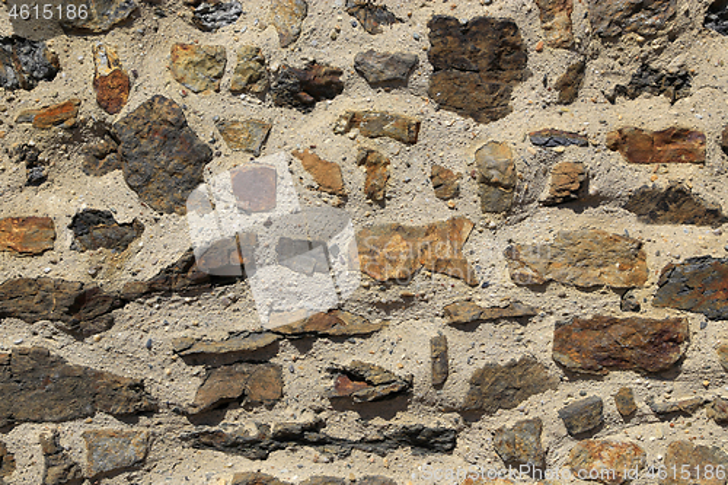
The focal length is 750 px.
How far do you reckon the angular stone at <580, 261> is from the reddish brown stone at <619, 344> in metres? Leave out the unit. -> 0.16
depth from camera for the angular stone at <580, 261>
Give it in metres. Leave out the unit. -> 1.34
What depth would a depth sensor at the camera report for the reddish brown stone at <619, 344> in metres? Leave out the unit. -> 1.33
